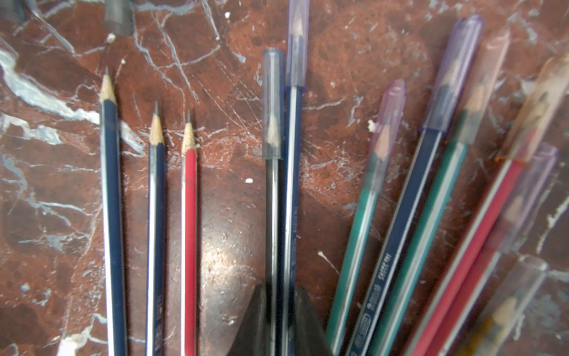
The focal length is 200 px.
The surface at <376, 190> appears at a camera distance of 8.7 centimetres.
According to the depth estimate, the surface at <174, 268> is 10.1 centimetres from the camera.
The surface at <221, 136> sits 9.9 centimetres from the camera.
